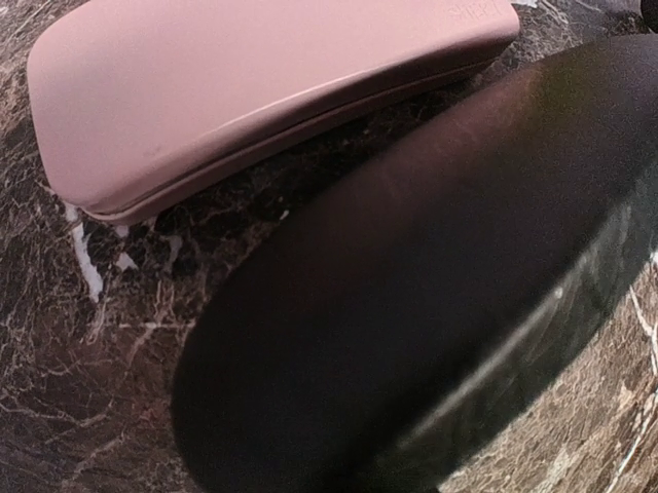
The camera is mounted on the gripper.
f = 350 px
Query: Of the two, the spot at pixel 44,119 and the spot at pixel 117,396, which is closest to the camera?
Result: The spot at pixel 44,119
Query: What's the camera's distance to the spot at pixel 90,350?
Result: 95 mm
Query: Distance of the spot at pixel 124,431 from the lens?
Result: 94 mm
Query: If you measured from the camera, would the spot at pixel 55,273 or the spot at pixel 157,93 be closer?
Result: The spot at pixel 157,93
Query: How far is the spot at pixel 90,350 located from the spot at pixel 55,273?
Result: 29 mm
